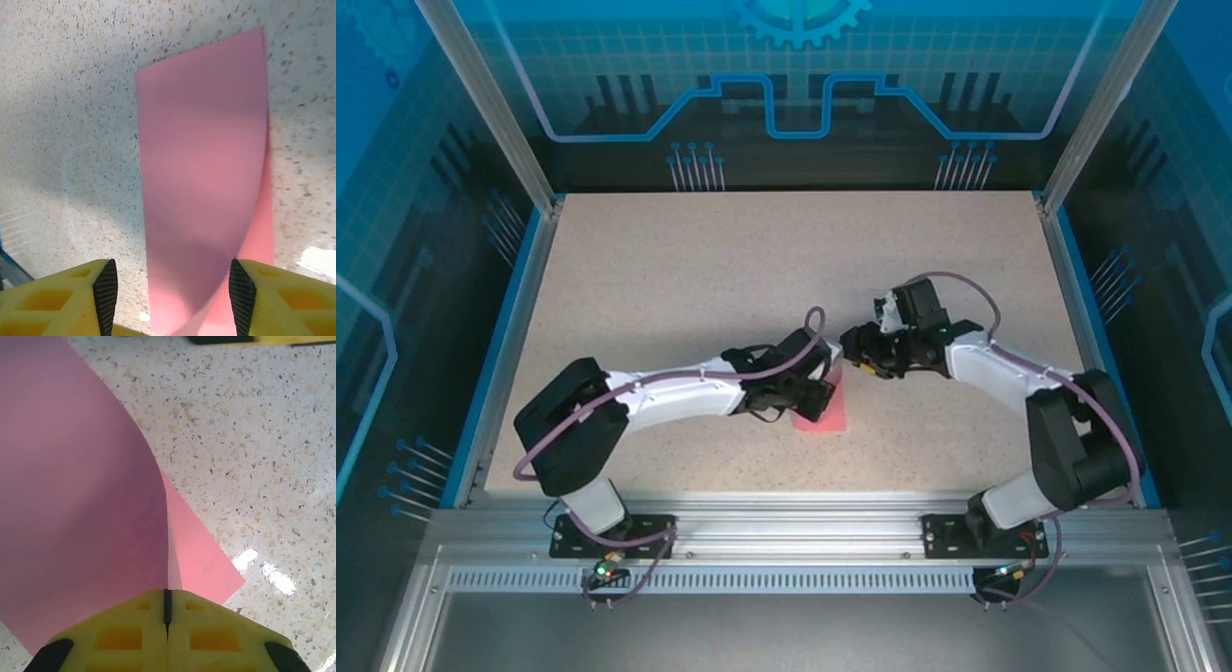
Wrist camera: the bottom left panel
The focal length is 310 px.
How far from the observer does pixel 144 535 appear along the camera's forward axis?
150 mm

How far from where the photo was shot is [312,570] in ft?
0.570

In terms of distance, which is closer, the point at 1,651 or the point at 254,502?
the point at 1,651

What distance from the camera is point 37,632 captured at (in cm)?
13.6

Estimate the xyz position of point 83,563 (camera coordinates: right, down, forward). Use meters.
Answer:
(-0.040, 0.028, 0.142)

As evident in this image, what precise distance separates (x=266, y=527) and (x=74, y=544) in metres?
0.101

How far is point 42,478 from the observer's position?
139mm

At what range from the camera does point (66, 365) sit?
0.143 m

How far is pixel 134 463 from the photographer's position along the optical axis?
150 mm

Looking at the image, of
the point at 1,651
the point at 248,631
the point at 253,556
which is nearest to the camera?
the point at 248,631

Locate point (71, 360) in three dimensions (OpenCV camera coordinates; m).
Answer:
(-0.047, -0.069, 0.144)

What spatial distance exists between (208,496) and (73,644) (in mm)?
110

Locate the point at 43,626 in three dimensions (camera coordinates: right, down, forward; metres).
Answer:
(-0.056, 0.055, 0.137)

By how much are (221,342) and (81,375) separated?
81mm

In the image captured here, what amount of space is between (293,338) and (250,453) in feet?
0.289

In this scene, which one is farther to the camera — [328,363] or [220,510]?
[328,363]

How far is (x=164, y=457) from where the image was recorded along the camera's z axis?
0.154 metres

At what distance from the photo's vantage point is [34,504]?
0.138 m

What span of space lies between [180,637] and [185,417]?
119mm

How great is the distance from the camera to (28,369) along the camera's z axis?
5.46 inches

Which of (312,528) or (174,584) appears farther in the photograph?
(312,528)

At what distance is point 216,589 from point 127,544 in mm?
52

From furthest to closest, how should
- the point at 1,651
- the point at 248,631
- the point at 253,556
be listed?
1. the point at 253,556
2. the point at 1,651
3. the point at 248,631
